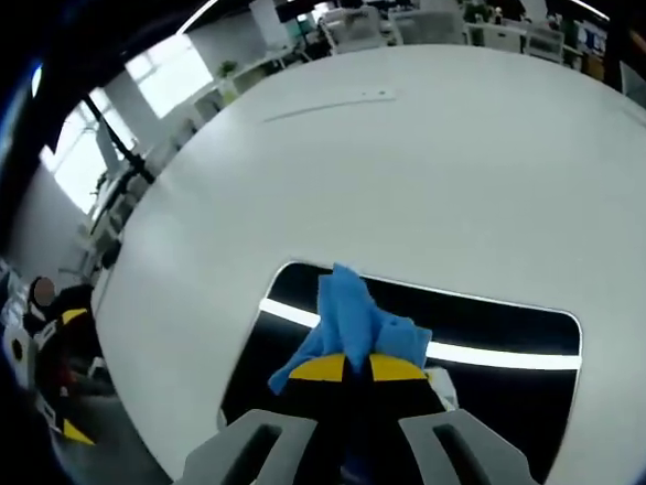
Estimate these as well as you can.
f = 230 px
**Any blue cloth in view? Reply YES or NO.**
YES

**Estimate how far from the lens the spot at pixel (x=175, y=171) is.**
53.3 centimetres

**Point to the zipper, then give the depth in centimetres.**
I can't tell, because I don't see any zipper.

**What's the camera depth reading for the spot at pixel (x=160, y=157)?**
363.0 centimetres

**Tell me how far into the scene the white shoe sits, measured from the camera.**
I can't spot any white shoe.

